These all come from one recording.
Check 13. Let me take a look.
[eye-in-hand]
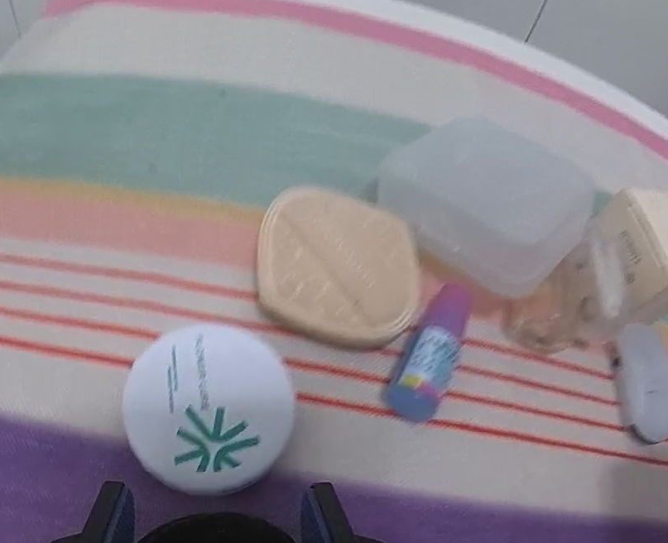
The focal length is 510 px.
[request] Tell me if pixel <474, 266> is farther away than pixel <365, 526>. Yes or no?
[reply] Yes
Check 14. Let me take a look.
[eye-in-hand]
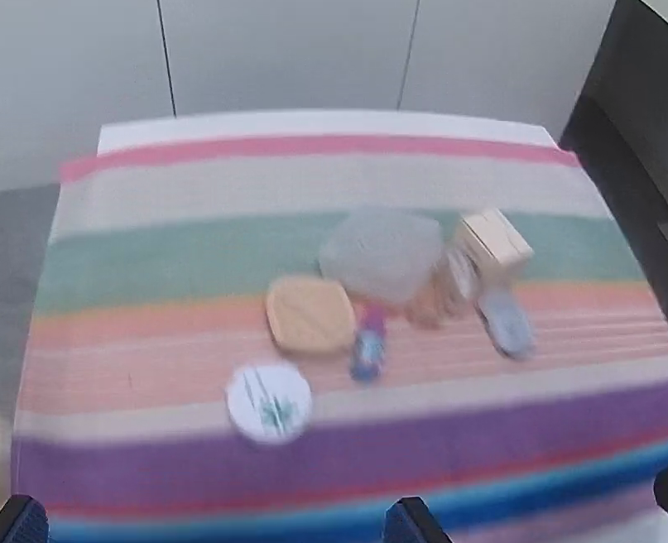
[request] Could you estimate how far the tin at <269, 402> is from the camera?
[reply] Approximately 12.6 inches
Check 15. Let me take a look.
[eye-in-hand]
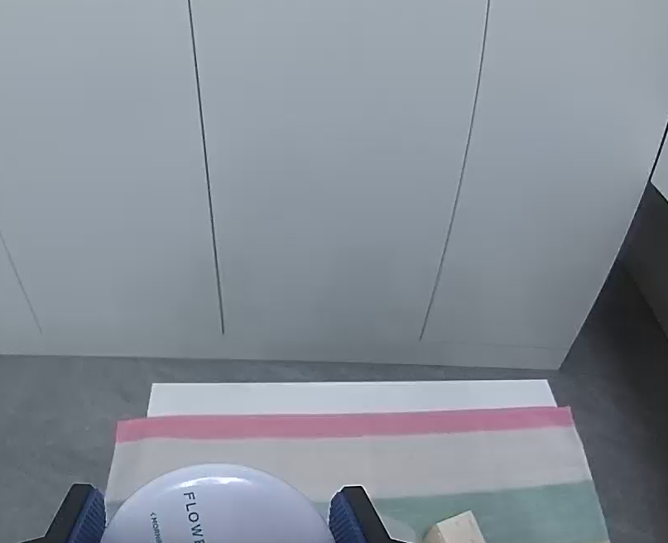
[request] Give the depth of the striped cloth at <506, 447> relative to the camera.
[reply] Approximately 22.8 inches
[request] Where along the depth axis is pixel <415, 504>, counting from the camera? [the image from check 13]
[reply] Approximately 6.3 inches
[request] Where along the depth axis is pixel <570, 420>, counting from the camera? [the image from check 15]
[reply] Approximately 24.5 inches
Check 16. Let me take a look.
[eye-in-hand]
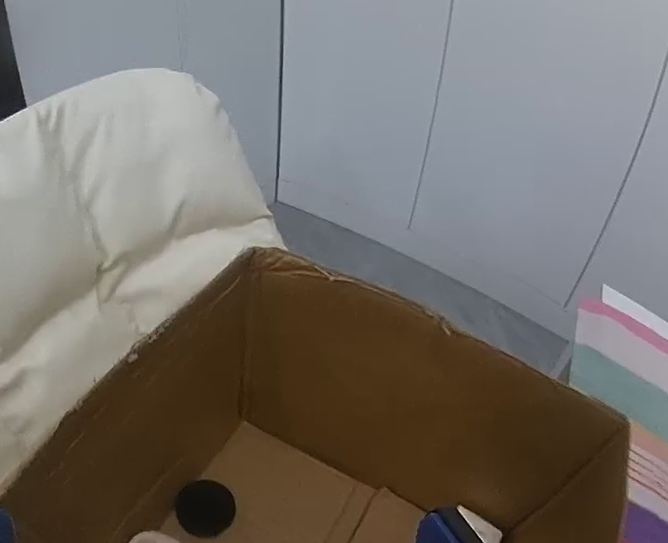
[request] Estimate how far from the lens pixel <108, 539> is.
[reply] Approximately 12.6 inches
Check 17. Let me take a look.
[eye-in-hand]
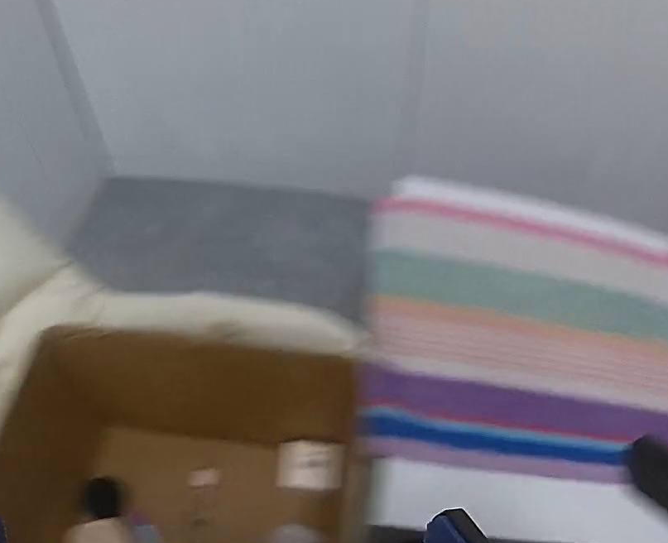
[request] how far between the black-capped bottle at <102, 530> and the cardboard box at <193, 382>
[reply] Approximately 8.2 inches
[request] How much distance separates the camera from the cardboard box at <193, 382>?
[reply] Approximately 18.3 inches
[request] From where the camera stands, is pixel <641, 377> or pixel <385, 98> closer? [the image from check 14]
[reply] Pixel <641, 377>
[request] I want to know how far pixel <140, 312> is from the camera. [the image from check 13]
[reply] Approximately 6.9 inches
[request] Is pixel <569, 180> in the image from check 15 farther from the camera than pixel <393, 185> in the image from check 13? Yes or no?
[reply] Yes
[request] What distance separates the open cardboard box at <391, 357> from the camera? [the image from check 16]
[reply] Approximately 13.9 inches
